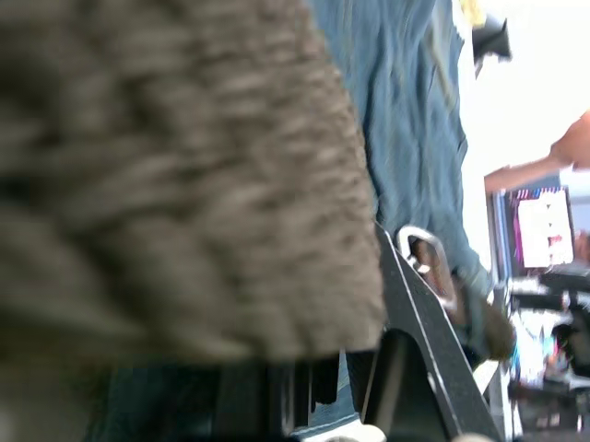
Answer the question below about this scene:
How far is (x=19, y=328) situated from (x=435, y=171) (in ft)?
0.978

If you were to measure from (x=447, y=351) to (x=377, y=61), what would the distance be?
0.213m

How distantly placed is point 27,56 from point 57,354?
1.64 inches

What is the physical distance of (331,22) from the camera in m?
0.205

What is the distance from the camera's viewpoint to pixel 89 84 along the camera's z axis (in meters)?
0.051

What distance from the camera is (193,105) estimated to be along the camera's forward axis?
5.5cm

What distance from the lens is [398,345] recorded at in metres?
0.062

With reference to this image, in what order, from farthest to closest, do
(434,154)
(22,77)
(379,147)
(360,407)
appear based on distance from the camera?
(434,154)
(379,147)
(360,407)
(22,77)

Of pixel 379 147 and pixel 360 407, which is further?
pixel 379 147

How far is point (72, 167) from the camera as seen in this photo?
5.0 cm

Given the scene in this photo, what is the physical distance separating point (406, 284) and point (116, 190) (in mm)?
52

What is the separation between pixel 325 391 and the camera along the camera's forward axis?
0.227 ft

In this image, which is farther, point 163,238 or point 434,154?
point 434,154

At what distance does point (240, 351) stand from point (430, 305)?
0.116ft

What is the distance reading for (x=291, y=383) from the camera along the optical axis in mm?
63

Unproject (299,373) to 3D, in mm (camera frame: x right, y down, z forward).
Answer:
(1, 28, 65)

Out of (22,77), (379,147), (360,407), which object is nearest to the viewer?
(22,77)

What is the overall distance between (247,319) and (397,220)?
7.17 inches

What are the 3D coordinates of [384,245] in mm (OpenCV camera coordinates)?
(19, 6, 78)

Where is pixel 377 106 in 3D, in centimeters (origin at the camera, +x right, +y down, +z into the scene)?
(5.3, -6.9, 23.0)

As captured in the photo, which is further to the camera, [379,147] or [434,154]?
[434,154]

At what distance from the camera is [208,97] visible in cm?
5.6

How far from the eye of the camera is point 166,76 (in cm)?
5.4
